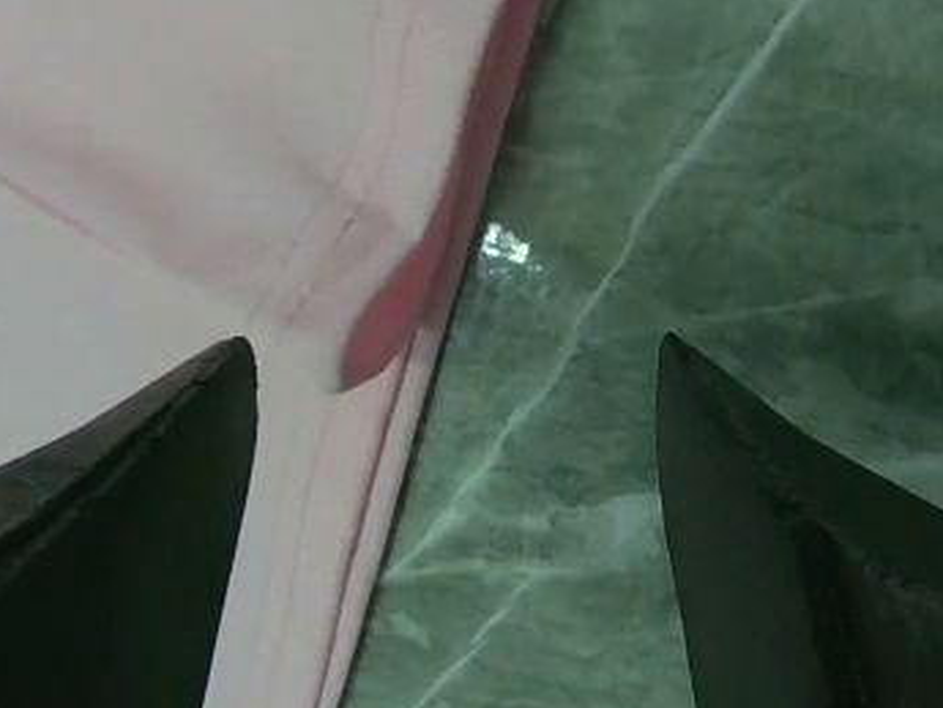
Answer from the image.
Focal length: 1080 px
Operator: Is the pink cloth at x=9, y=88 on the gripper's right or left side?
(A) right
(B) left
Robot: B
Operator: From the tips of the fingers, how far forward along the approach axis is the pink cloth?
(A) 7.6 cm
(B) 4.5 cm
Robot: A
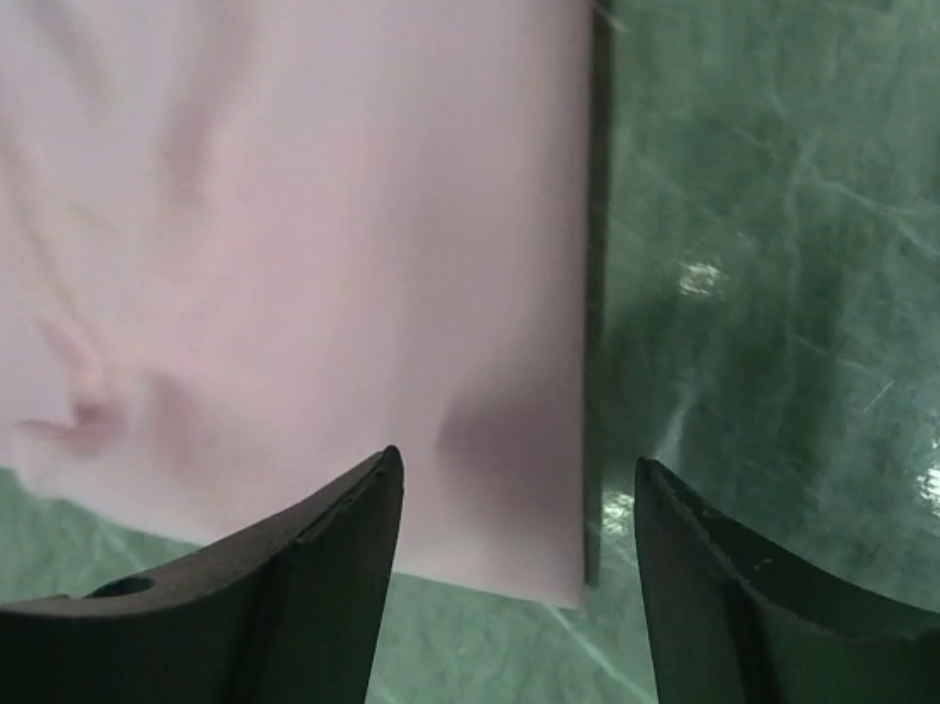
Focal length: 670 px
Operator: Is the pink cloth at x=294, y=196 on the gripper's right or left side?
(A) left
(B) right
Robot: A
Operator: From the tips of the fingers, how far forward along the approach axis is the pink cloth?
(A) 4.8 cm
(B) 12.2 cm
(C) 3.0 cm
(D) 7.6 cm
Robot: D
